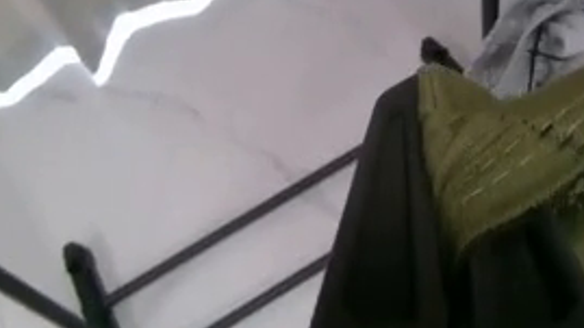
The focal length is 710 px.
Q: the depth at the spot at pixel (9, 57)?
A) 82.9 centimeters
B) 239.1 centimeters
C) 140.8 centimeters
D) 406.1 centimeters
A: C
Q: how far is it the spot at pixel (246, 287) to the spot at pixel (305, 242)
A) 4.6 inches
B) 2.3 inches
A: A
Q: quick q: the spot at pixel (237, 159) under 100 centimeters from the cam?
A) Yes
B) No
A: B
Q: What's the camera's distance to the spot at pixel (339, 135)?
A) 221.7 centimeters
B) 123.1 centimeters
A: B
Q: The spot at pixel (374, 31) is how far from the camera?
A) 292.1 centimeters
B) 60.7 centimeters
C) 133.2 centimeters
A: C
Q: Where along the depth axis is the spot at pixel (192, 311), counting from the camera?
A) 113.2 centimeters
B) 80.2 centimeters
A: A
